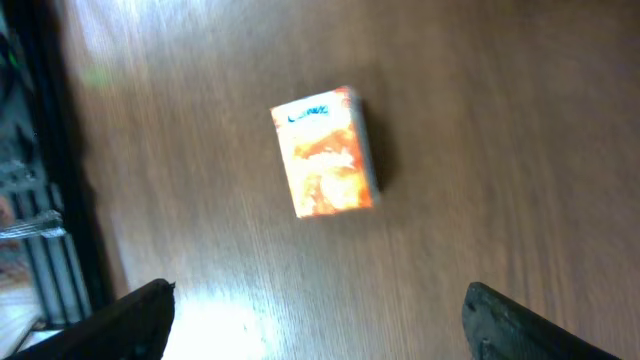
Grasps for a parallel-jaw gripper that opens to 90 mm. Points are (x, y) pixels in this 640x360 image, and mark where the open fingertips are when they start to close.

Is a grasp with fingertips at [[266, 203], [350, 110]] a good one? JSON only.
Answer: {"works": false, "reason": "finger_hits_object"}

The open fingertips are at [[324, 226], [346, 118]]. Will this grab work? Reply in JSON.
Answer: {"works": false, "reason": "finger_hits_object"}

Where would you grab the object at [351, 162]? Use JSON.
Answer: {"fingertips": [[280, 166], [385, 140]]}

